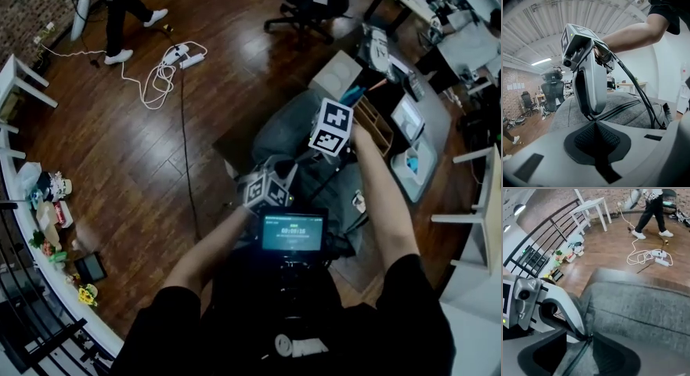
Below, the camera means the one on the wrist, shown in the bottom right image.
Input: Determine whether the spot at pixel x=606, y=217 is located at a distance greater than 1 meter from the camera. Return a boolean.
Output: True
